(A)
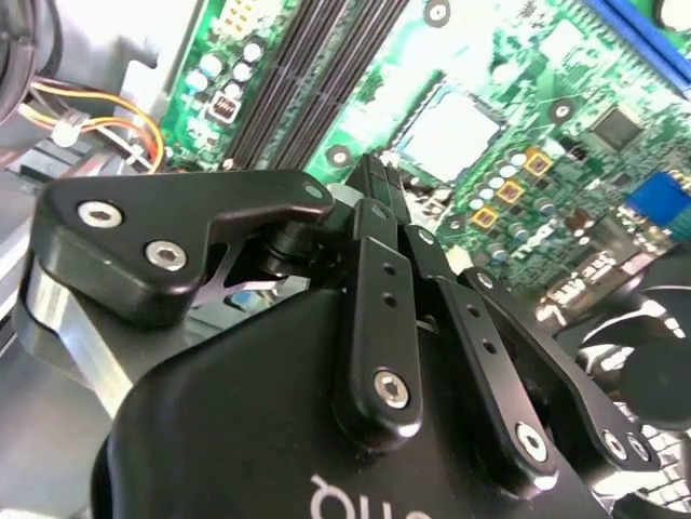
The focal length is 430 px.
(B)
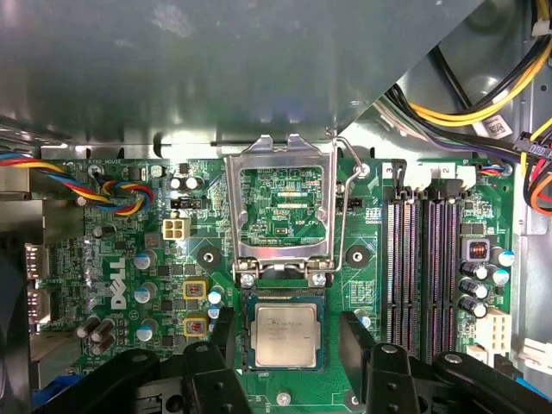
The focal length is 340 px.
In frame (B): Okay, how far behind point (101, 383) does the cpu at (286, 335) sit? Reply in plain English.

The distance from the camera to the cpu at (286, 335) exceeds that to point (101, 383) by 3.2 inches.

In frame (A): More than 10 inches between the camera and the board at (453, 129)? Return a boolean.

False

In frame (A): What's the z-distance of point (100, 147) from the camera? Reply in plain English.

The z-distance from the camera to point (100, 147) is 7.6 inches.

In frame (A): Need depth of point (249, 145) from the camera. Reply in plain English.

The image puts point (249, 145) at a depth of 8.1 inches.

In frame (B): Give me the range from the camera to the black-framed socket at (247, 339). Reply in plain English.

The depth at the black-framed socket at (247, 339) is 6.8 inches.

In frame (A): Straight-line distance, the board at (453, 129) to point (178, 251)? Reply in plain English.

Between the board at (453, 129) and point (178, 251), the distance is 6.3 inches.

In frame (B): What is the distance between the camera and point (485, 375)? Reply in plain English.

Point (485, 375) appears at a camera distance of 3.6 inches.

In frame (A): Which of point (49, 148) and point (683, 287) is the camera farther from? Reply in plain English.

Comparing point (683, 287) and point (49, 148), the more distant object is point (49, 148).

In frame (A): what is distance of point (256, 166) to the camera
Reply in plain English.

The camera's distance to point (256, 166) comes out to 8.5 inches.

